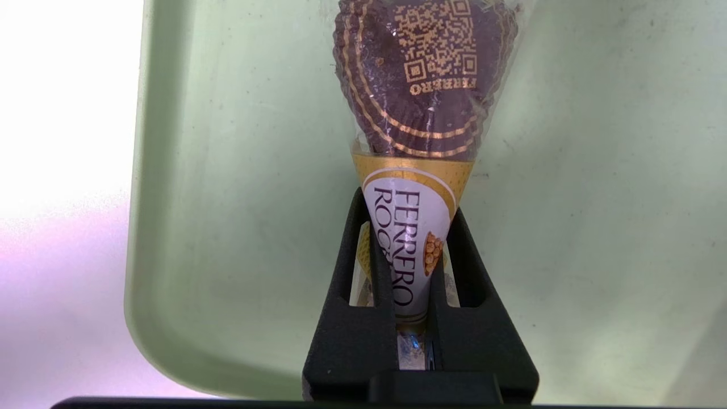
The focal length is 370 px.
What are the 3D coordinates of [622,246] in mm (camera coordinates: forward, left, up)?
(140, -98, -15)

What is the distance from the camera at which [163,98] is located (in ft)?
0.40

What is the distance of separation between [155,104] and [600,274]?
0.17 metres

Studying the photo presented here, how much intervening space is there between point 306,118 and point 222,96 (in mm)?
28

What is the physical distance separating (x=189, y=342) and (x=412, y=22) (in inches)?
5.82

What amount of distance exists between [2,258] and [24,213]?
0.074 ft

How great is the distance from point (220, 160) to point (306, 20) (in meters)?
0.06

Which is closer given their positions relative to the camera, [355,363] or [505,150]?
[355,363]

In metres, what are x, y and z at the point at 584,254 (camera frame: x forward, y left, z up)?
(0.141, -0.084, -0.018)

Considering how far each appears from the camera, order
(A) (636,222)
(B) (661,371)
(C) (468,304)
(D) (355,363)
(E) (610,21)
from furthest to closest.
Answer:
(B) (661,371)
(A) (636,222)
(E) (610,21)
(C) (468,304)
(D) (355,363)

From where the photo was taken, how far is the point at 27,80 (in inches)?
4.79

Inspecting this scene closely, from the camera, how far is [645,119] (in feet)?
0.41

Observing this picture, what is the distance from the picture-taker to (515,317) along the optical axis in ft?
0.49

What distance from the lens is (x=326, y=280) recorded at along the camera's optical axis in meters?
0.14

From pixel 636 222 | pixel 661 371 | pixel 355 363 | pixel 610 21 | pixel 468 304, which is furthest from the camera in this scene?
pixel 661 371

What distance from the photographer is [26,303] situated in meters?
0.15

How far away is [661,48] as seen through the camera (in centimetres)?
11.9

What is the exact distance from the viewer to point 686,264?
0.14 meters

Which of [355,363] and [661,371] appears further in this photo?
[661,371]

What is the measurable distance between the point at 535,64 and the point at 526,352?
93 mm

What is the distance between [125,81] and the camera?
122mm

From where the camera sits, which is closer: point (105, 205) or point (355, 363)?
point (355, 363)

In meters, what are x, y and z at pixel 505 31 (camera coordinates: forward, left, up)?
(0.073, -0.028, 0.035)
